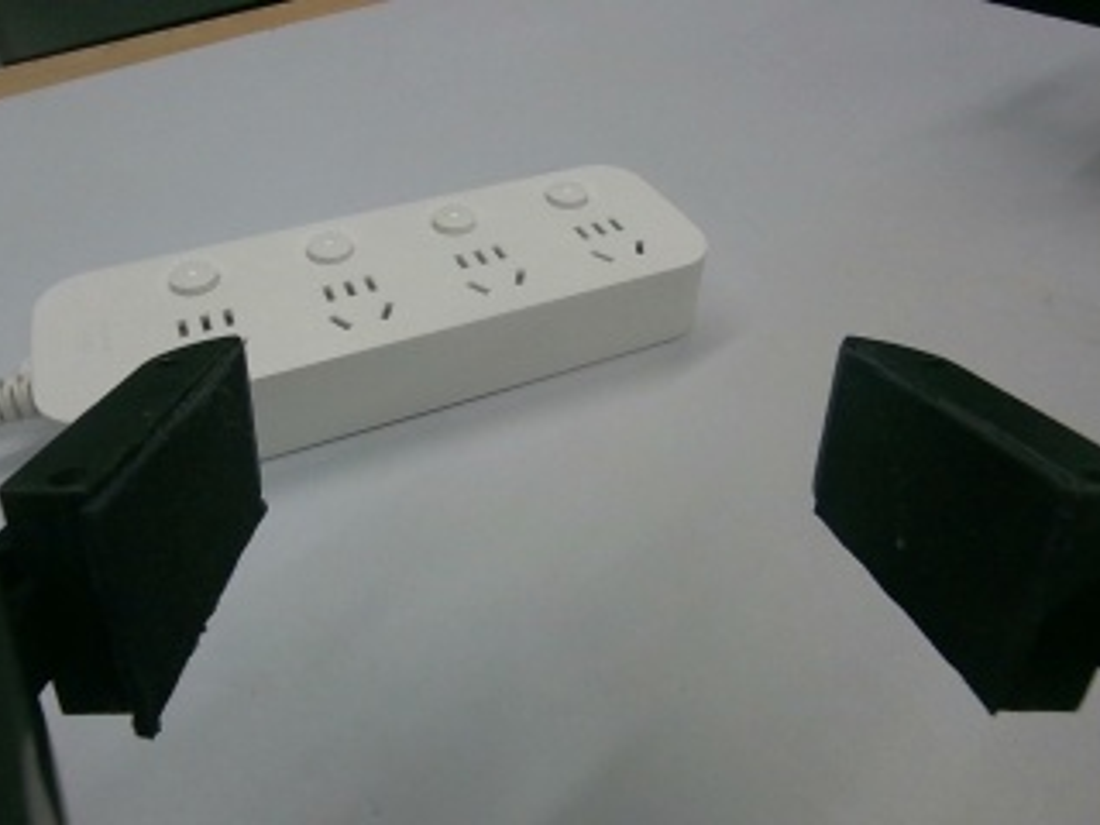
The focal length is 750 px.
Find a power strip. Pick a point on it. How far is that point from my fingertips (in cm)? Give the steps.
Where the fingertips would meet: pixel (551, 426), depth ≈ 11.2 cm
Power strip: pixel (407, 307), depth ≈ 21.7 cm
Forward = object depth - fingertip depth = 21.7 - 11.2 = 10.5 cm
Right of the fingertips ≈ -3.3 cm
Down from the fingertips ≈ -3.3 cm
Straight-line distance = √(forward² + right² + down²) = √(10.5² + (-3.3)² + (-3.3)²) = 11.5 cm
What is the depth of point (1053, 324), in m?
0.262
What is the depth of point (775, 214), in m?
0.314
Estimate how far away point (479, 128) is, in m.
0.370
